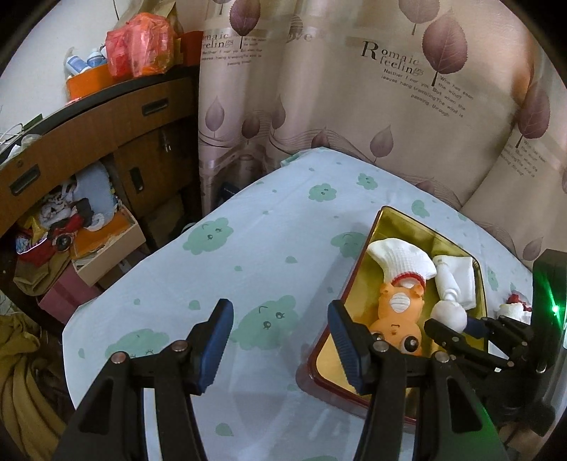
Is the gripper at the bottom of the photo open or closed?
Open
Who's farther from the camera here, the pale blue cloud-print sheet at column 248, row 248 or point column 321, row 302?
the pale blue cloud-print sheet at column 248, row 248
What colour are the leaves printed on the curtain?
Dull purple-brown
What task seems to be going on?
Moving soft toys into or out of a box
